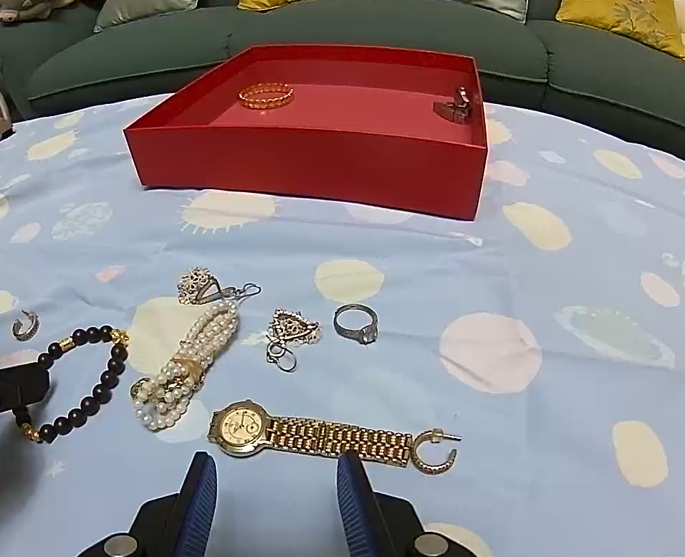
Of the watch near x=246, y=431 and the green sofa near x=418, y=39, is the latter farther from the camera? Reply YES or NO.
YES.
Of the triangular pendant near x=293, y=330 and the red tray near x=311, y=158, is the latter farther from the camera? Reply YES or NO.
YES.
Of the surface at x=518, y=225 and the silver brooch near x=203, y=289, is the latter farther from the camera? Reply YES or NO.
NO.
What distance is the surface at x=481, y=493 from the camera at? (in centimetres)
Its depth is about 14.1 centimetres.
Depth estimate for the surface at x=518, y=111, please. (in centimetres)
Estimated at 40.8 centimetres.
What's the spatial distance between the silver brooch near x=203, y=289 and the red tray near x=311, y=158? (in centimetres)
Estimated: 10.3 centimetres.
